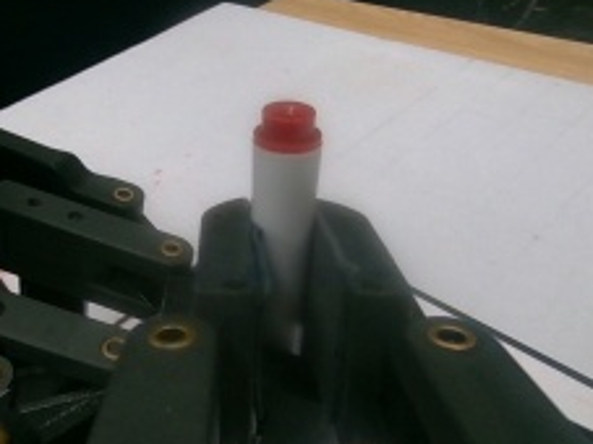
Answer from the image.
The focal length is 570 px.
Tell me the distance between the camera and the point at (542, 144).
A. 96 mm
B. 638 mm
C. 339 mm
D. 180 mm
C

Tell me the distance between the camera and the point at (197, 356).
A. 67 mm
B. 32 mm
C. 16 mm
A

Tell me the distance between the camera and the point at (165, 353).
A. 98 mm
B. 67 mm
B

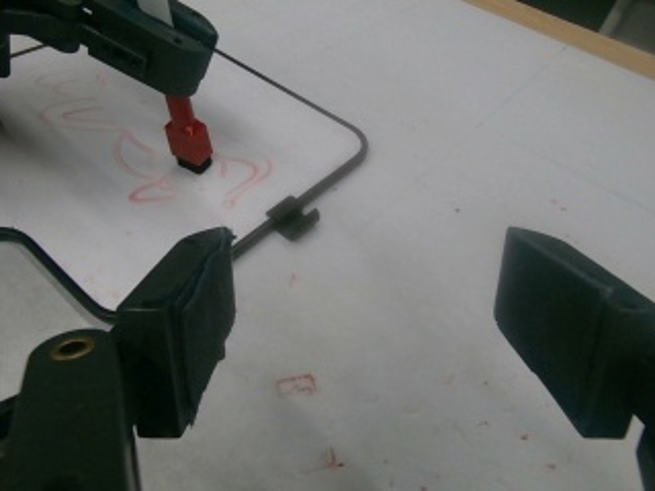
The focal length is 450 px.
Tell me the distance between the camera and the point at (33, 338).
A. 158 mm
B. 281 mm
A

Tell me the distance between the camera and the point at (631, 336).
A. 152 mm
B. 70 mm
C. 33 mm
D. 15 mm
B

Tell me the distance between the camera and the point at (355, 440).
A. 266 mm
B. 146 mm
B

